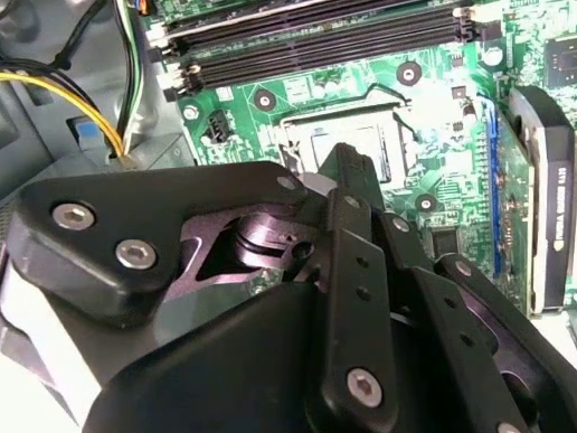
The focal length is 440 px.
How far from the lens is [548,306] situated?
18.4 cm

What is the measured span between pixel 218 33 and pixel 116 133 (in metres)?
0.079

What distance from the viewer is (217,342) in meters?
0.069

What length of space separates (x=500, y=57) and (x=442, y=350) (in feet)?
0.548

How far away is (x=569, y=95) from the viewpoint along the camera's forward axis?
19.9 centimetres

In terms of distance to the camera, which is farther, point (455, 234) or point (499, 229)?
point (455, 234)

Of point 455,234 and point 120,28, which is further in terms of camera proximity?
point 455,234

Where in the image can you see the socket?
[348, 137]

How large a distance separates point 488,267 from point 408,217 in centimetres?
6.0

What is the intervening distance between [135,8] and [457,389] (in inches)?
8.85

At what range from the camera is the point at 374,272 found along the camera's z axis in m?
0.091

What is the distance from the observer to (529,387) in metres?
0.094

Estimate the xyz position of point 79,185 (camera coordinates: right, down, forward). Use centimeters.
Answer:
(-3.7, -0.6, 8.0)

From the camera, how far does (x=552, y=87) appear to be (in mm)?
199

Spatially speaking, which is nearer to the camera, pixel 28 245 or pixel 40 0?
pixel 28 245

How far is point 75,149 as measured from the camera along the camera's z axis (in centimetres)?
29.1

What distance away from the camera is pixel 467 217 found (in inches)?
9.77

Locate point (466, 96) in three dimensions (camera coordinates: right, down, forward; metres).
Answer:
(0.088, -0.059, 0.211)
